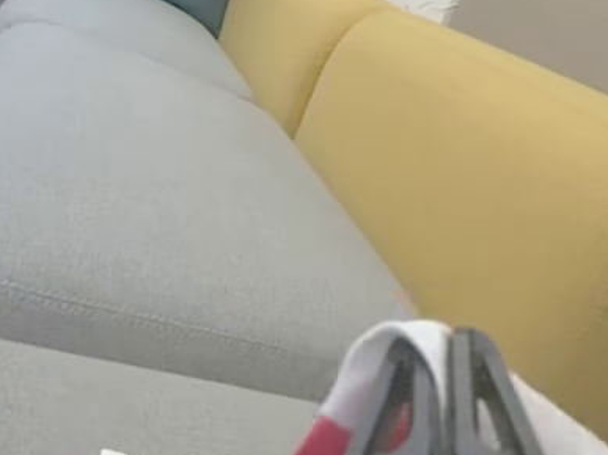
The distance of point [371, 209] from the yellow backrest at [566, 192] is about forty-seven centimetres.
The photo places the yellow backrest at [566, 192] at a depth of eighty-two centimetres.
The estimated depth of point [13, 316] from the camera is sixty-three centimetres.
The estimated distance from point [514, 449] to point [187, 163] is ninety-four centimetres.
